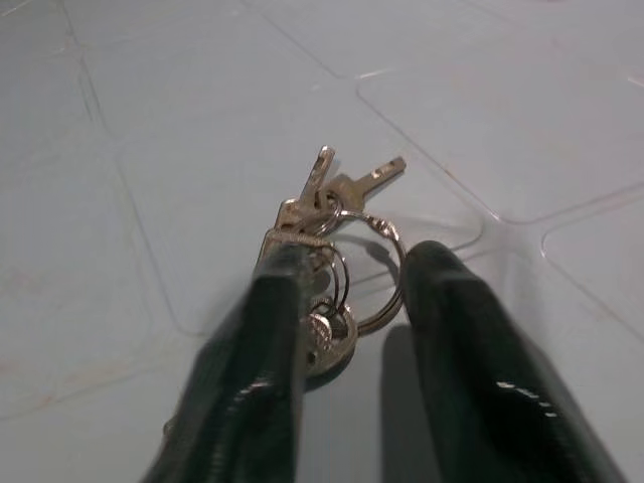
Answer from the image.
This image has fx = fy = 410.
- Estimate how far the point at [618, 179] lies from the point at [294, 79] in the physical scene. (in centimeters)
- 14.2 cm.
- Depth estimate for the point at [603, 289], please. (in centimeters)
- 11.3 cm.
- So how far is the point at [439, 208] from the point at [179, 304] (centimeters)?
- 8.8 cm.
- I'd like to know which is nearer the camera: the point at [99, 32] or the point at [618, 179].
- The point at [618, 179].
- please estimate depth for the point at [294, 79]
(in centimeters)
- 20.0 cm.
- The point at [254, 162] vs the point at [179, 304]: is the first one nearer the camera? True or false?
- False.
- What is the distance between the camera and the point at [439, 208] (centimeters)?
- 13.7 cm.
